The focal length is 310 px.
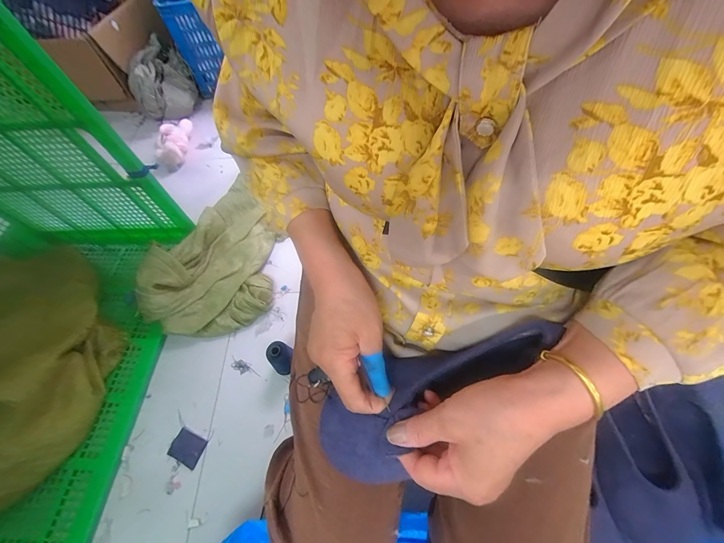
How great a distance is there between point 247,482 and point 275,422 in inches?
5.11

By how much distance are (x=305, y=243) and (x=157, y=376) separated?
2.526ft

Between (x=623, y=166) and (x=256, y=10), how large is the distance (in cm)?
21.7

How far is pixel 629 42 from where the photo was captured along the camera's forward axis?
0.13 meters

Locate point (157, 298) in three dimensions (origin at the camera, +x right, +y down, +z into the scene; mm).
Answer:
(-551, 72, 822)

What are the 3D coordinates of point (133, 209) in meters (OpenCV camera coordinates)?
(-0.697, -0.188, 0.932)

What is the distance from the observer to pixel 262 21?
18.4 centimetres

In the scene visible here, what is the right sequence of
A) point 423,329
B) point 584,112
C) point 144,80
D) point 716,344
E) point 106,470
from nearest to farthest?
point 584,112 < point 716,344 < point 423,329 < point 106,470 < point 144,80

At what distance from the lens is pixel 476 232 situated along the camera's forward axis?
18.4cm

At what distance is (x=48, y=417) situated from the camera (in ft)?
2.27

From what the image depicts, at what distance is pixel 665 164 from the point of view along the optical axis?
0.458 ft

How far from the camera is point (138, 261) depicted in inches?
40.31

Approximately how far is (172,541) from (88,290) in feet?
2.61

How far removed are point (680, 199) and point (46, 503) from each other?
1130mm

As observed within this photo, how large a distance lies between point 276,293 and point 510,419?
0.78m

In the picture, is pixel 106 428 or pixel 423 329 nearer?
pixel 423 329

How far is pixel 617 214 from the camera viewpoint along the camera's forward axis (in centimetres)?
15.8

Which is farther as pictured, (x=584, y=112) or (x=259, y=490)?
(x=259, y=490)

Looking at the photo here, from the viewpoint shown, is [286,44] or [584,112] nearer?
[584,112]

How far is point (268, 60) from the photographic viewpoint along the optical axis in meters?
0.19

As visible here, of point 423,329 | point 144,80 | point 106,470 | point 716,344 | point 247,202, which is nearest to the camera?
point 716,344

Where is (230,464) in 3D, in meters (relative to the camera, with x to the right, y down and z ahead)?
(-0.305, 0.446, 0.706)

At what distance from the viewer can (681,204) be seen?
0.15m
